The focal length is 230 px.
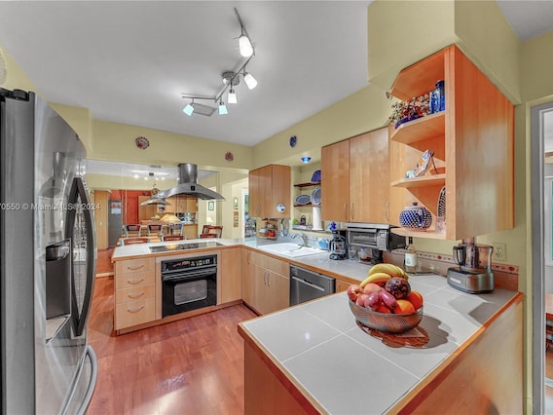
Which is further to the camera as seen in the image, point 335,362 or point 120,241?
point 120,241

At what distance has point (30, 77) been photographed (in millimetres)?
2017

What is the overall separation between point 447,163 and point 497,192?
61 cm

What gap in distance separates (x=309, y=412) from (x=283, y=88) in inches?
88.9

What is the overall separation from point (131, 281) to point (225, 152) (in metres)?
2.19

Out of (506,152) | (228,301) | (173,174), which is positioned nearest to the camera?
(506,152)

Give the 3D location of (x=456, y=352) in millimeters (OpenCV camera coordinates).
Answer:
(637, 510, 779)

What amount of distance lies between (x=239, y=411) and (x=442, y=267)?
1.83m

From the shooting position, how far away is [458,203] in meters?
0.94

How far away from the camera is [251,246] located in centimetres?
320

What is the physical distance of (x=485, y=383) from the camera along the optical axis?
98 centimetres

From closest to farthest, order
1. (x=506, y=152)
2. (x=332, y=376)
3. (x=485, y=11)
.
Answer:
1. (x=332, y=376)
2. (x=485, y=11)
3. (x=506, y=152)

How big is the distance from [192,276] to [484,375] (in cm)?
283

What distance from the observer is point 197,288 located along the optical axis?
120 inches

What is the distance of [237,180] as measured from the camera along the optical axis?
5424 mm

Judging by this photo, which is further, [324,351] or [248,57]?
[248,57]

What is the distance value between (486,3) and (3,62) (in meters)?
2.94

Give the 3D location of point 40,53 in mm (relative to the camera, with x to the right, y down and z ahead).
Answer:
(-1666, -1095, 1715)

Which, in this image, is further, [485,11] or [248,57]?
[248,57]

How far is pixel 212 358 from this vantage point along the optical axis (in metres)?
2.18

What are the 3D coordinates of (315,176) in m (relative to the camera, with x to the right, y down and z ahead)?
(0.53, -0.40, 3.00)

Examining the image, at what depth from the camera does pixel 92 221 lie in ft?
3.72

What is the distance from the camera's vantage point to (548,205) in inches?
82.3
